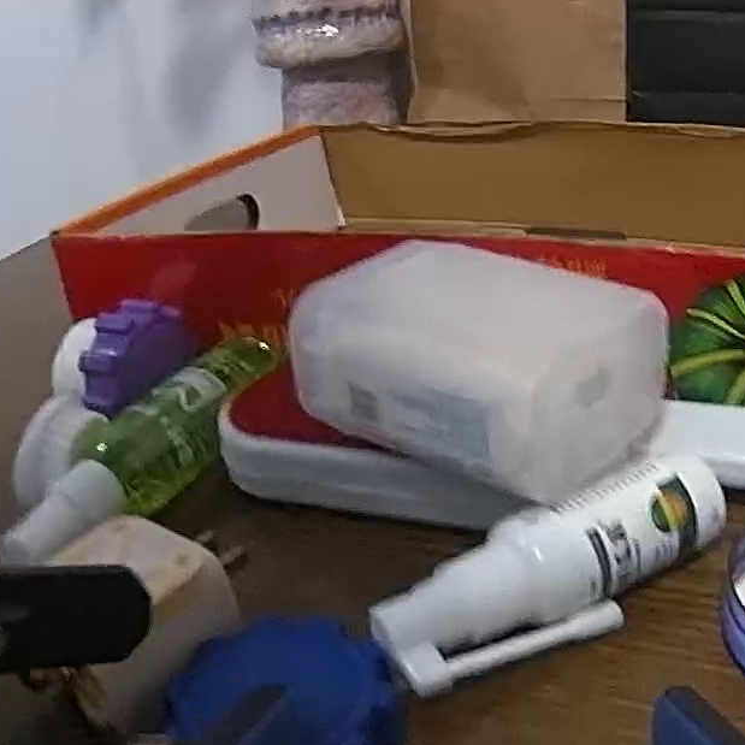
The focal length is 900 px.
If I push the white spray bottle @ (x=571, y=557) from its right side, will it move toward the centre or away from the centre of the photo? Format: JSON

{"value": "toward the centre"}

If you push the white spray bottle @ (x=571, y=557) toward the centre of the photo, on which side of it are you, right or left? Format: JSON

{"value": "right"}

